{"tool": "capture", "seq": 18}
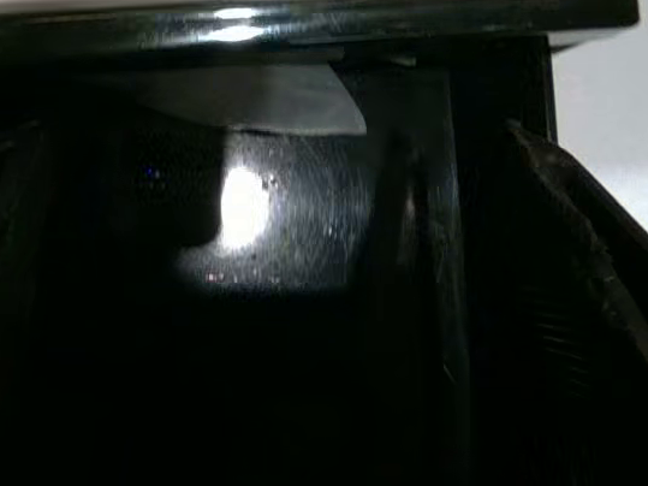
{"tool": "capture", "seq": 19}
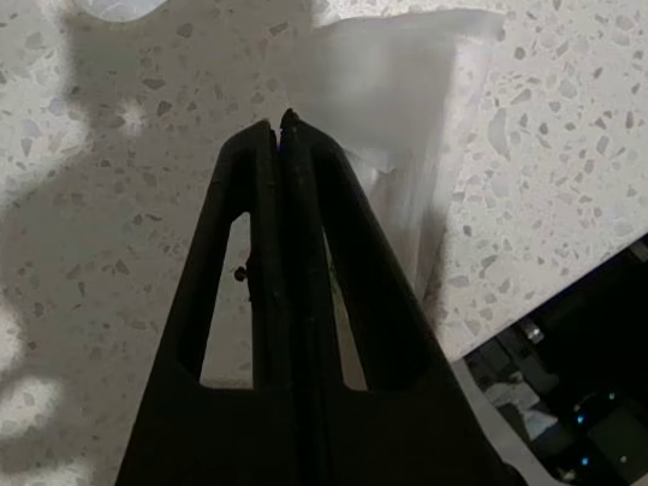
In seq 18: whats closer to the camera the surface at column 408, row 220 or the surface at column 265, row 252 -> surface at column 265, row 252
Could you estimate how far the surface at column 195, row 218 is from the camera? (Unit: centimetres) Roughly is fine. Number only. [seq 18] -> 11
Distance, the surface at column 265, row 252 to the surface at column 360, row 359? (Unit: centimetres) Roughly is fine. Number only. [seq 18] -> 2
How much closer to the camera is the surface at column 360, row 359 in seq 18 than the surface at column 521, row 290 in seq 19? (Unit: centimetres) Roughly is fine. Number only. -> 11
